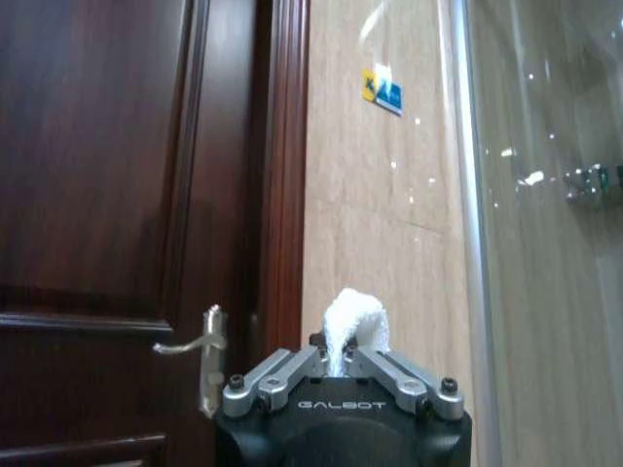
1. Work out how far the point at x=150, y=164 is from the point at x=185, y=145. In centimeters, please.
About 6.9 cm.
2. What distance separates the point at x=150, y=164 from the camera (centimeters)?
About 56.1 cm.
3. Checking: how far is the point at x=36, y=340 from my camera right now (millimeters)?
About 450 mm.
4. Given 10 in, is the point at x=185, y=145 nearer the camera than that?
No.
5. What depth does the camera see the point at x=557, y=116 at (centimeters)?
About 124.4 cm.
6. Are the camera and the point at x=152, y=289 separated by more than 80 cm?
No.
